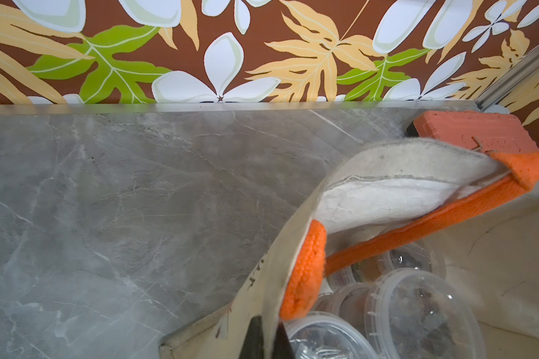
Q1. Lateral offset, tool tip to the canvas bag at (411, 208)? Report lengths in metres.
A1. It's 0.106 m right.

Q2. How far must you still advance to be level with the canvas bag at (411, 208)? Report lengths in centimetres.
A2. Roughly 8.7 cm.

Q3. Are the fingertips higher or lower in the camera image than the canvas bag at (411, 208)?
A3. The fingertips are lower in the camera image.

